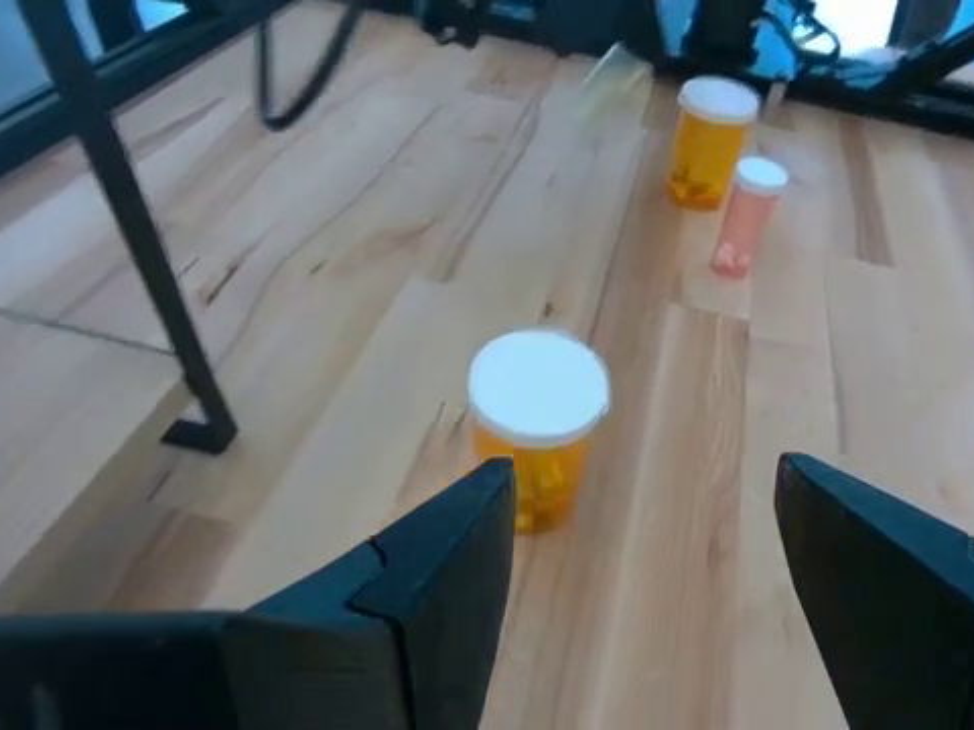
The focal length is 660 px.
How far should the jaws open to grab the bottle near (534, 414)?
Roughly 1.4 inches
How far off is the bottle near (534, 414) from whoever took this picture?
Roughly 7.9 inches
